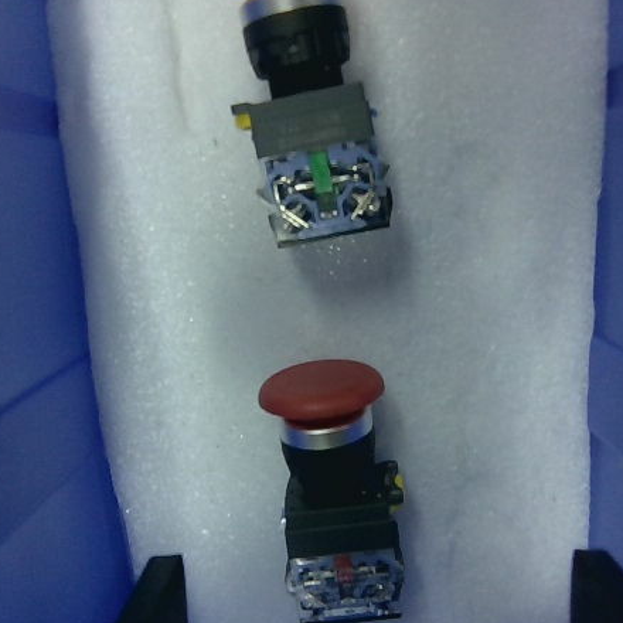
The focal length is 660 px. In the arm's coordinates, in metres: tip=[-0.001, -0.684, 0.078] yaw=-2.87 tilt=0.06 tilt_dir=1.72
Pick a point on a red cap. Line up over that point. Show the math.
Red cap: at (316, 395)
Going straight down, the gripper lands at: (364, 500)
Offset right in the image: about -0.014 m
Offset up in the image: about 0.034 m
Image right, in the arm's axes = (cos(yaw), sin(yaw)) = (cos(-2.87), sin(-2.87)) = (-0.963, -0.268)
Image up, in the arm's axes = (-sin(yaw), cos(yaw)) = (0.268, -0.963)
Move = offset right * image right + offset up * image up = -0.014 * (-0.963, -0.268) + 0.034 * (0.268, -0.963) = (0.023, -0.029) m
Goal = tip + move = (-0.001, -0.684) + (0.023, -0.029) = (0.022, -0.713) m
Distance to move = sqrt(0.023^2 + (-0.029)^2) = 0.037 m
Already lined up (within 0.02 m)? 0.037 >= 0.02, so no
